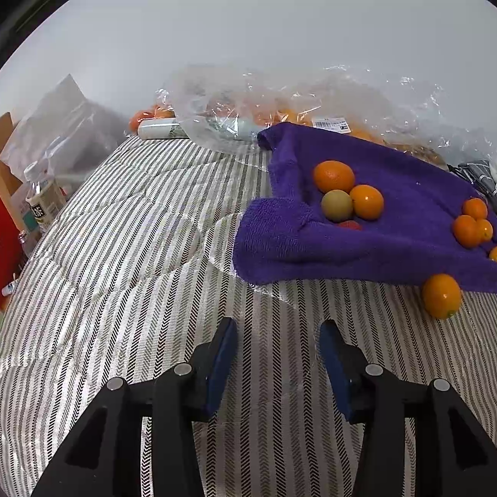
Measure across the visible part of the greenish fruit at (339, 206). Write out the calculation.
True size ≈ 2.6 cm
Endpoints: (320, 206), (353, 206)
Size in the image = 353 - 320 = 33 px
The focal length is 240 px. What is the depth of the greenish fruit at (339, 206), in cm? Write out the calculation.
Distance from the camera = focal length * true size / size in the image = 240 * 2.6 / 33 = 18.9 cm
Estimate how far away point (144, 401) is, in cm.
6.1
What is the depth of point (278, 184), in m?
0.167
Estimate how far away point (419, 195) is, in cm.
26.5
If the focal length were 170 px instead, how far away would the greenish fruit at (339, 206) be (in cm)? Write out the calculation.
Distance from the camera = focal length * true size / size in the image = 170 * 2.6 / 33 = 13.4 cm
